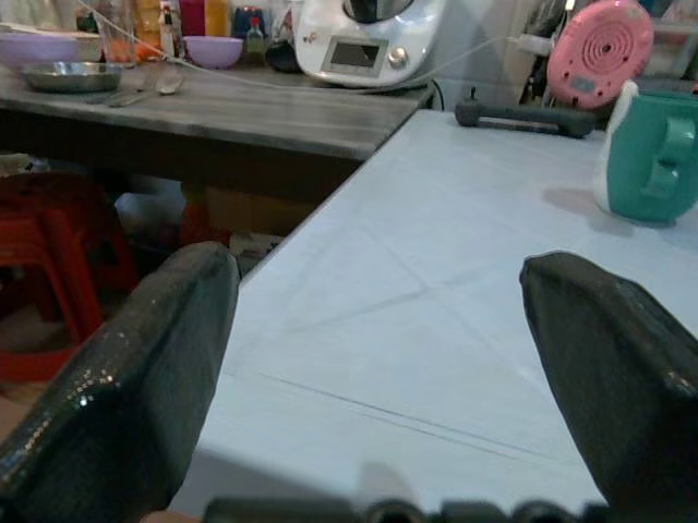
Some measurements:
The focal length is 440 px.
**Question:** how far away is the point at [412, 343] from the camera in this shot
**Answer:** 19.4 cm

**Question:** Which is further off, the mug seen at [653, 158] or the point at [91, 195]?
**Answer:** the point at [91, 195]

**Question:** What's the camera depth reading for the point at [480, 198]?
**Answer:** 38.0 cm

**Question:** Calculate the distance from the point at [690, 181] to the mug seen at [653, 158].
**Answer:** 3.1 cm

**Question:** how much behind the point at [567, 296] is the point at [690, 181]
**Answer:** 24.6 cm

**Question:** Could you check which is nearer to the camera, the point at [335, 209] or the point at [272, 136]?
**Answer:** the point at [335, 209]

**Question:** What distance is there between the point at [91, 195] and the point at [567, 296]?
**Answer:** 111.3 cm

